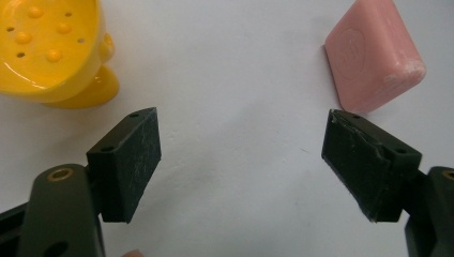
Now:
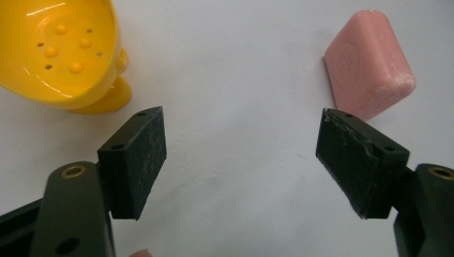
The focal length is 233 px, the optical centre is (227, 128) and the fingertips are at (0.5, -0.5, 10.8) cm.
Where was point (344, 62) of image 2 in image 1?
[348, 50]
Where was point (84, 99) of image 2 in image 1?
[61, 90]
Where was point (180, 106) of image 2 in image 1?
[173, 99]
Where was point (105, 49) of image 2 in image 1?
[87, 35]
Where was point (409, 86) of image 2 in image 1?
[420, 73]
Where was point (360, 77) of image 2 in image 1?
[366, 65]
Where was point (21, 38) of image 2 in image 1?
out of view
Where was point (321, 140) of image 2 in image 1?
[328, 142]
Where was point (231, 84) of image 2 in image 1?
[228, 74]
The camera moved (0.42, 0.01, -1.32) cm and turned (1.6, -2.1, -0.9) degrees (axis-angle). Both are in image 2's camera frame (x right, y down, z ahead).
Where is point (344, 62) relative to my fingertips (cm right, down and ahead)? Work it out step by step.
Same point in image 1: (348, 50)
Lens distortion: small
Corrected for the turn = (348, 50) rotated by (-1.6, 2.1, 0.9) degrees = (359, 58)
Parallax in x = 359 - 344 = 15 px
Pixels from centre = 359 - 227 = 132 px
Depth = (focal length · move right - pixels from centre · move ahead) / parallax = (233 · 0.42 - 132 · (-1.32)) / 15 = (97.86 - (-174.24)) / 15 = 272.1 / 15 = 18.1 cm
Right of the camera = (x - centre x) · depth / focal length = (344 - 227) · 18.1 / 233 = 9.1 cm
Down from the camera = (y - centre y) · depth / focal length = (62 - 128) · 18.1 / 233 = -5.1 cm
From the fingertips = (right, down, depth) - fingertips = (9.1, -5.1, 18.1) - (0.5, -0.5, 10.8) = (8.6, -4.6, 7.3) cm
Between the fingers? no
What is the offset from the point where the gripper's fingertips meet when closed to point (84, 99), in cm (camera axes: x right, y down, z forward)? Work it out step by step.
Same point in image 1: (61, 90)
Lens distortion: small
Corrected for the turn = (61, 90) rotated by (-1.6, 2.1, 0.9) degrees = (75, 95)
Parallax in x = 75 - 84 = -9 px, too small to triangulate
Estimated depth ≈ 12.1 cm
Right of the camera = (x - centre x) · depth / focal length = (84 - 227) · 12.1 / 233 = -7.4 cm
Down from the camera = (y - centre y) · depth / focal length = (99 - 128) · 12.1 / 233 = -1.5 cm
From the fingertips = (right, down, depth) - fingertips = (-7.4, -1.5, 12.1) - (0.5, -0.5, 10.8) = (-7.9, -1.0, 1.3) cm
Between the fingers? no
